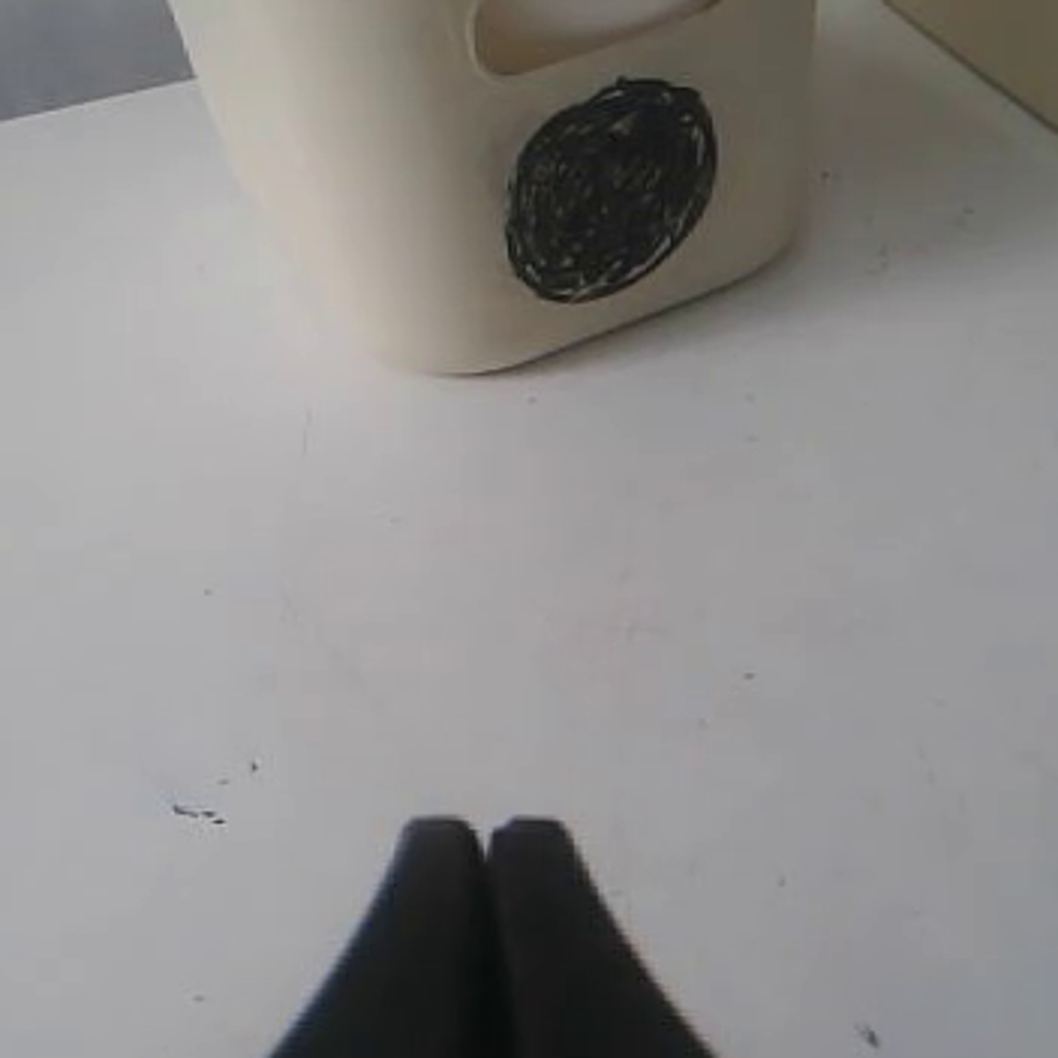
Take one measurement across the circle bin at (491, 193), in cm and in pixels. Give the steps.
Real size ≈ 19.0 cm
Opposite edges: (217, 124), (804, 124)
Apparent size = 804 − 217 = 587 px
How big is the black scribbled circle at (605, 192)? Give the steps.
Real size ≈ 6.8 cm
Opposite edges: (508, 245), (715, 135)
Apparent size = √((715 − 508)² + (245 − 135)²) = 234 px
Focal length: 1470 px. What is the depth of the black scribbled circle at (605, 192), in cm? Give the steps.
Distance = focal length × real size / apparent size = 1470 × 6.8 / 234 = 42.7 cm
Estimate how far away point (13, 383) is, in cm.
49.9
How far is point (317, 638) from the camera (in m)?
0.370
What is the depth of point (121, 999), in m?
0.294
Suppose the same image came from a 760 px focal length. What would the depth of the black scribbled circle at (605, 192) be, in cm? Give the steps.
Distance = focal length × real size / apparent size = 760 × 6.8 / 234 = 22.1 cm
